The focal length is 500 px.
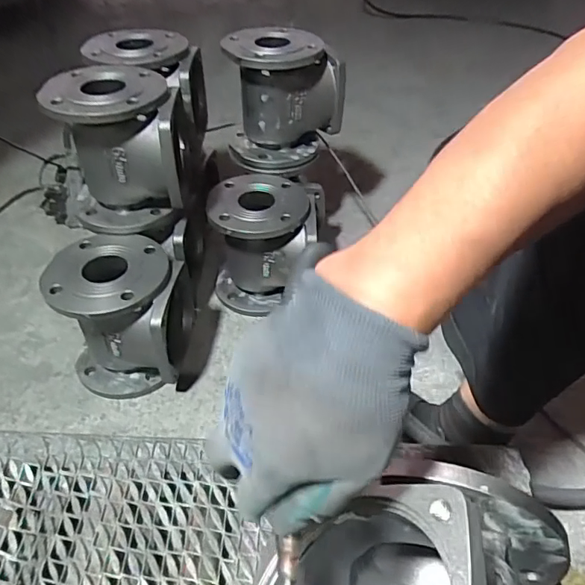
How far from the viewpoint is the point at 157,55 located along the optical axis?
30.45 inches

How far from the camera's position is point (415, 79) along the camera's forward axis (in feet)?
4.325

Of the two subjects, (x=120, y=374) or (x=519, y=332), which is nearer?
(x=519, y=332)

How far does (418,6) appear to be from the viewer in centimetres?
141.9

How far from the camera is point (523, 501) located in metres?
0.313

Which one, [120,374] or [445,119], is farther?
[445,119]

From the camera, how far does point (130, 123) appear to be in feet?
2.223

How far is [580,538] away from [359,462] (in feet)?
1.867

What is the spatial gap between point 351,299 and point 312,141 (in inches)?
27.90

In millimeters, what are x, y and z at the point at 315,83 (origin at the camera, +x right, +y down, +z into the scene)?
(37, -337, 809)

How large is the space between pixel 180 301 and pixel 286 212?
0.724ft

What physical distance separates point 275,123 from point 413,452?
57.2 centimetres

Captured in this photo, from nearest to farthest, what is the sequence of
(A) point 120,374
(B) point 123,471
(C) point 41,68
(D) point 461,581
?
(D) point 461,581 → (B) point 123,471 → (A) point 120,374 → (C) point 41,68

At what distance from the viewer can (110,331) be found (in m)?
0.713

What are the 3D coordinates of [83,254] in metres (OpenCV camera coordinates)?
(-0.306, -0.055, 0.734)

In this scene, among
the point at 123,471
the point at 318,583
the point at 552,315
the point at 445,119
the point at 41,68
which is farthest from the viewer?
the point at 41,68

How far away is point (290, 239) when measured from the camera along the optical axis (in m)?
0.814

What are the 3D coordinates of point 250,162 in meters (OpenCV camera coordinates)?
(-0.075, -0.232, 0.896)

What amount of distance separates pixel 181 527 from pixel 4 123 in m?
1.574

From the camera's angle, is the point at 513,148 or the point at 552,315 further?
the point at 552,315

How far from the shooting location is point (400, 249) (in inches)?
9.93

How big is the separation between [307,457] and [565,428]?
65.7cm

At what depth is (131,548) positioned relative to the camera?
0.457m
